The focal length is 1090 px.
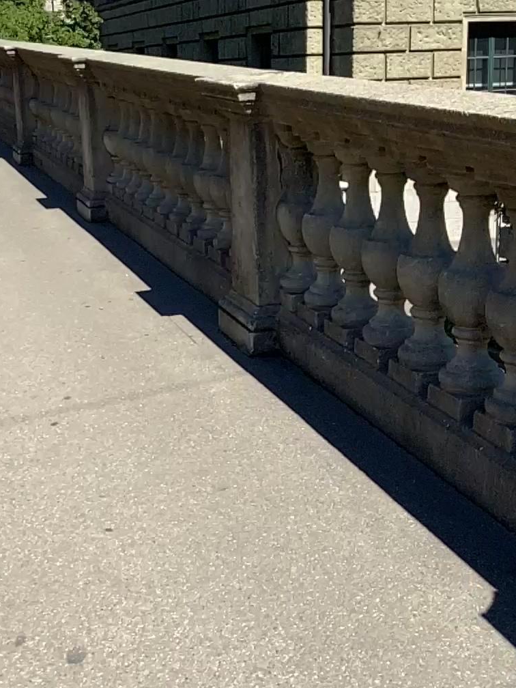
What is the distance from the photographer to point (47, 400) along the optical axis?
3.94 m

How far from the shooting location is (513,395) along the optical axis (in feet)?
9.43

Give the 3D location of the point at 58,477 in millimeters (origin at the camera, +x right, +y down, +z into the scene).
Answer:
(-603, 402, 3277)

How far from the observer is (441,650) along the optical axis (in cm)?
232

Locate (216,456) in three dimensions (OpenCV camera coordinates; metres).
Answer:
(-0.13, 0.35, 3.38)

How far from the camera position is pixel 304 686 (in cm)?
222

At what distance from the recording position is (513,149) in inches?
98.2

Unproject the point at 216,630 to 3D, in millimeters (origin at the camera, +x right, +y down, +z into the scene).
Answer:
(-92, 640, 2430)

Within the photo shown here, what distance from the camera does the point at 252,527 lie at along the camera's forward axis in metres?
2.90

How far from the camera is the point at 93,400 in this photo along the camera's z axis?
3920mm

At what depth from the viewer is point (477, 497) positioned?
2.93m

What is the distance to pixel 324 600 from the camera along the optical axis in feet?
8.33
